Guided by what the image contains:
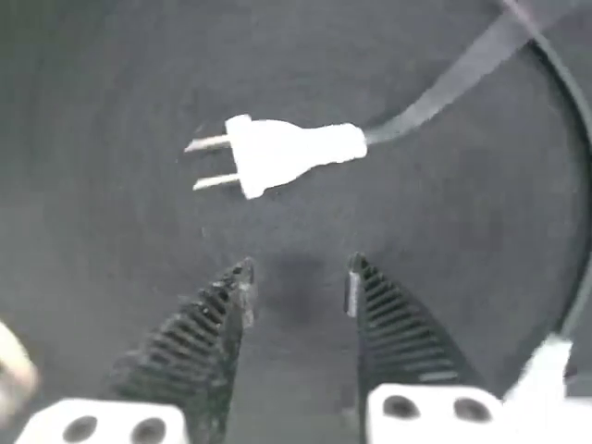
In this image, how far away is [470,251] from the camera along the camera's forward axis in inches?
6.27

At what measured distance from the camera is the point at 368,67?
12.8cm

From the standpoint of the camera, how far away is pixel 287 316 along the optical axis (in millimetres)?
171

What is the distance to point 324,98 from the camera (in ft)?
0.434

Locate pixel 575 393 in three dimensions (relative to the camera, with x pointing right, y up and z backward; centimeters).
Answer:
(13.4, -8.4, -19.7)

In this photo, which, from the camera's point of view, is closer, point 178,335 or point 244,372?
point 178,335

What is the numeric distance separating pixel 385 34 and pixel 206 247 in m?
0.093

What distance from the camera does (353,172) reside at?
0.144 m

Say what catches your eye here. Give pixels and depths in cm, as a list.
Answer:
- plug (277, 154): 13.8 cm
- counter (111, 74): 12.7 cm

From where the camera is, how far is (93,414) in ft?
0.239

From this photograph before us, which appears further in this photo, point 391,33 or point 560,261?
point 560,261

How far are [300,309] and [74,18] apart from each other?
125 mm

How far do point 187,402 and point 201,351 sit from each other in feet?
0.047

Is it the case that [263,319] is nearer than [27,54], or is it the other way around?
[27,54]

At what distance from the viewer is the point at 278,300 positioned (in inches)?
6.58

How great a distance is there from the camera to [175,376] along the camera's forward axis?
0.281ft

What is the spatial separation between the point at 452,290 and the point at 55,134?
15.4 cm

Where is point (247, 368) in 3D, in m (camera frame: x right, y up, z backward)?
(-0.019, -0.067, -0.183)
